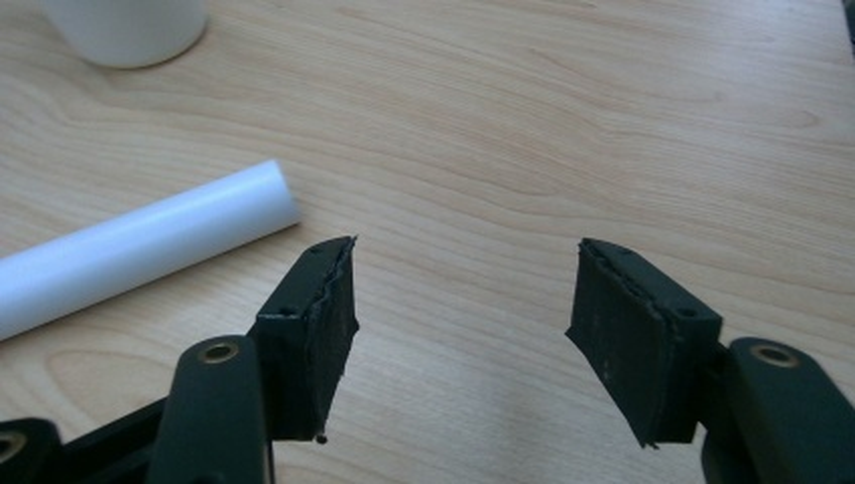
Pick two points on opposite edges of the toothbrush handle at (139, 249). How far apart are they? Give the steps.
Physical size ~ 2.5 cm
Edges: (125, 213), (151, 279)
Apparent size = sqrt((151 - 125)**2 + (279 - 213)**2) = 71 px
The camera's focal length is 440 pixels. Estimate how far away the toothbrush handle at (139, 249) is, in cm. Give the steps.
Distance = focal length * physical size / apparent size = 440 * 2.5 / 71 = 15.5 cm
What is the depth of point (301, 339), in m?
0.07
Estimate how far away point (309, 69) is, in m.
0.23
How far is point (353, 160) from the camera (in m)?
0.19
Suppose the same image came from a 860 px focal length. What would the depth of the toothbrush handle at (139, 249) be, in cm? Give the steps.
Distance = focal length * physical size / apparent size = 860 * 2.5 / 71 = 30.3 cm
